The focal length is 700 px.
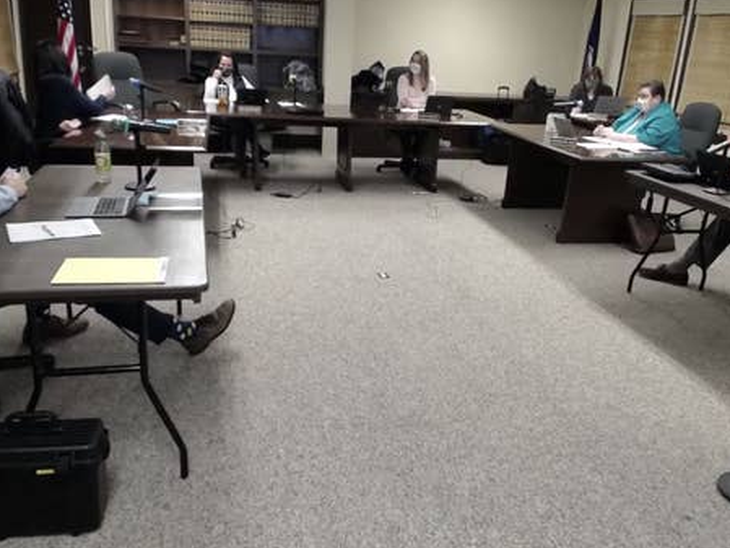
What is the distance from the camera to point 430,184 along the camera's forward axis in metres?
6.37

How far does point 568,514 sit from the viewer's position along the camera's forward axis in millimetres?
2103

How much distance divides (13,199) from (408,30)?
6980mm

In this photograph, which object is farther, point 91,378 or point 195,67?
point 195,67

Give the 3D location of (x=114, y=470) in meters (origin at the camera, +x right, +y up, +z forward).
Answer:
(-0.78, -0.62, 2.19)

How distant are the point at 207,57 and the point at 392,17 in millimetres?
2309

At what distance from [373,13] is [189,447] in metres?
7.25

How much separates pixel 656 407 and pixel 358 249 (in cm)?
226

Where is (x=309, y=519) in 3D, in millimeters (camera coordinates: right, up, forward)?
(-160, -711, 2027)

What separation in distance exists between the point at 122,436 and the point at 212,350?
0.71 m

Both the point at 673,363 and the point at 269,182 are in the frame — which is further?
the point at 269,182

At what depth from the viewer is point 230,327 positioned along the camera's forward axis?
3273 mm

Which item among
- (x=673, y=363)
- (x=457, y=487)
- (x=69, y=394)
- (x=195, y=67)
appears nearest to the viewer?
(x=457, y=487)

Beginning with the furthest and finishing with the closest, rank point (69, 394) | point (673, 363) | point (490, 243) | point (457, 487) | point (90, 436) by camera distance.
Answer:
point (490, 243), point (673, 363), point (69, 394), point (457, 487), point (90, 436)

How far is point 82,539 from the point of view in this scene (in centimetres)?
191

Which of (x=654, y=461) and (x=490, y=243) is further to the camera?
(x=490, y=243)

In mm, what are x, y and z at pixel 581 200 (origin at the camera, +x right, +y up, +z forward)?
(1496, 506, 4809)

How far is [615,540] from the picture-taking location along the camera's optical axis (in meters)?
2.00

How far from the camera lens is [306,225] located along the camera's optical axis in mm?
5060

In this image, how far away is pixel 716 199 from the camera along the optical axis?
336cm

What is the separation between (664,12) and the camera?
773cm

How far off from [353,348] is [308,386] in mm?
408

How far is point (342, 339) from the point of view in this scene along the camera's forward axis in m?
3.22
